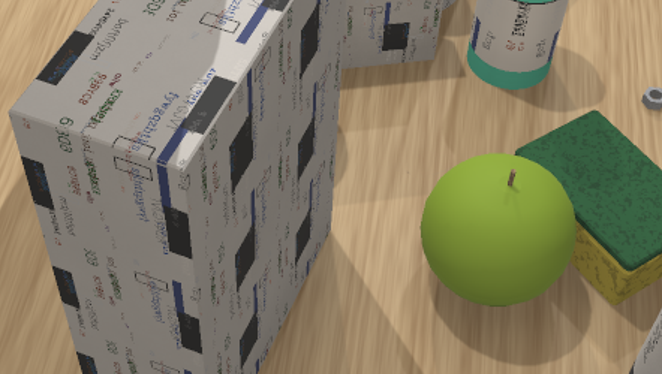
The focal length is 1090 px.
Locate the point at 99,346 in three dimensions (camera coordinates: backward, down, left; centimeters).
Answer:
(-46.8, 6.8, 9.9)

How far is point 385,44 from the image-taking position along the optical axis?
0.674 metres

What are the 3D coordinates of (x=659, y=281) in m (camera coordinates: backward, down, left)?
(-0.590, 0.052, -0.179)

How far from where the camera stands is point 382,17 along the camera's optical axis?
0.656 meters

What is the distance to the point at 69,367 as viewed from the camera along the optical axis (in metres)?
0.542

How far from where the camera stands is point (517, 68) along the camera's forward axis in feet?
2.182

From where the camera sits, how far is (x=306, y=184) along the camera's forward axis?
515 millimetres

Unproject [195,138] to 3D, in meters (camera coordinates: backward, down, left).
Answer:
(-0.359, -0.016, 0.044)

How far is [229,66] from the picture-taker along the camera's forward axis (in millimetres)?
381

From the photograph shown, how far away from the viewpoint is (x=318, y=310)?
570 mm

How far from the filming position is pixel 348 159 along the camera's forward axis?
2.091ft

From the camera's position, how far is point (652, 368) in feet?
1.664
